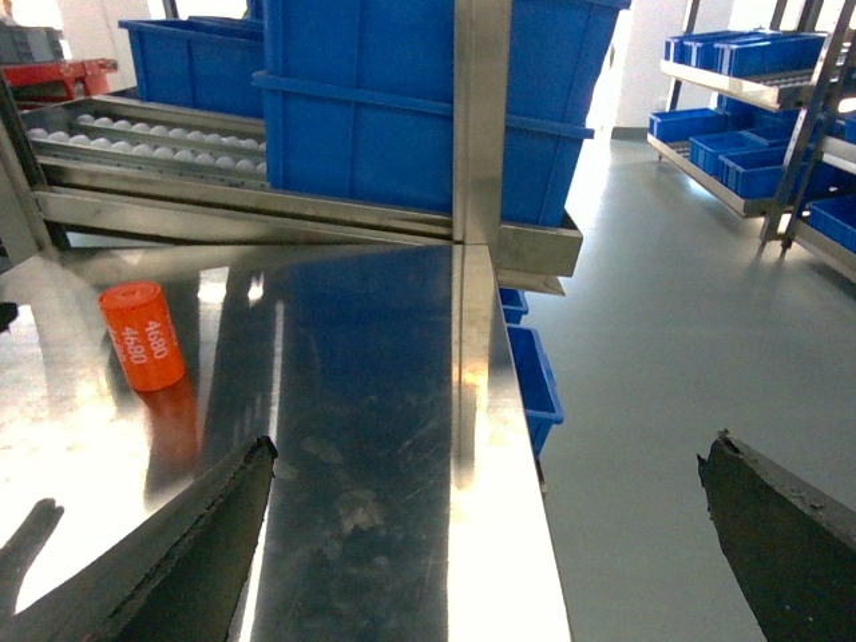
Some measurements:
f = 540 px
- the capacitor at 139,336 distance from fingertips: 411 millimeters
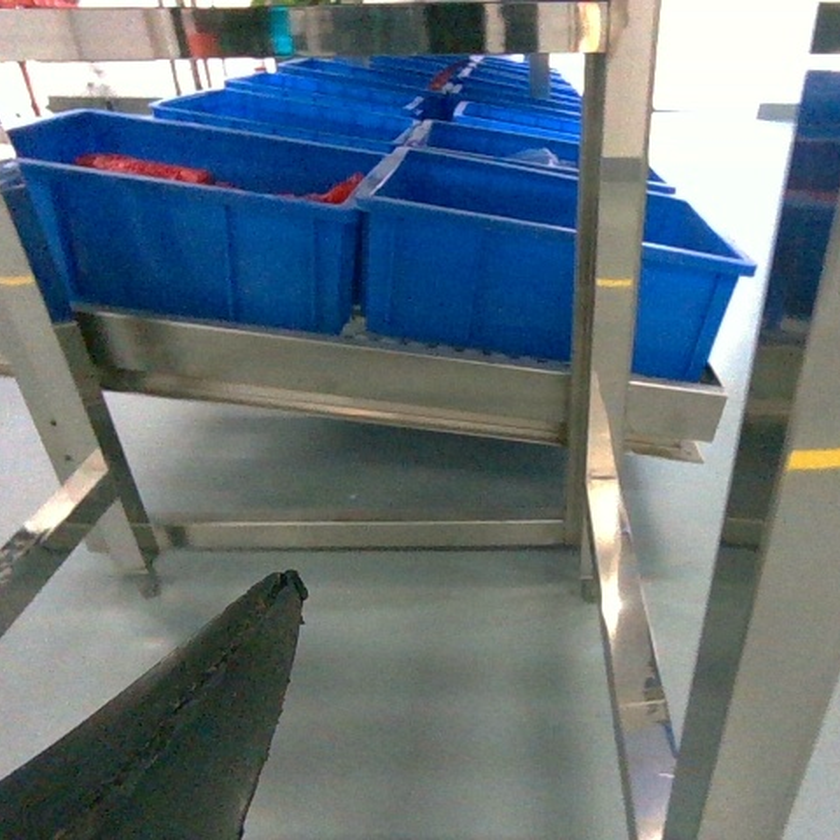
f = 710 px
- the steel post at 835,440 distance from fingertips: 116 millimeters
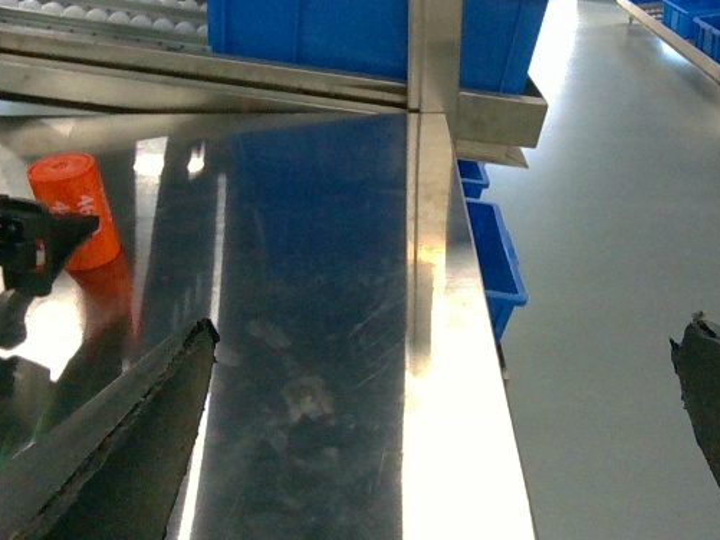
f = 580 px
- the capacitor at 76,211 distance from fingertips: 410 millimeters
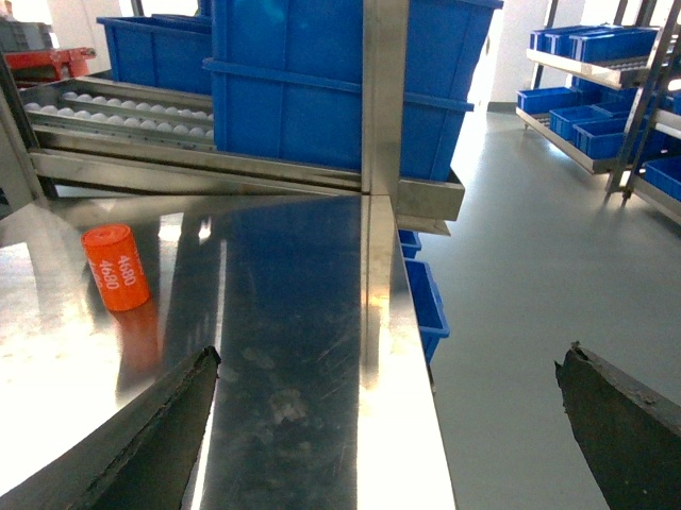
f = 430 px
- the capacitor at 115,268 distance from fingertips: 413 millimeters
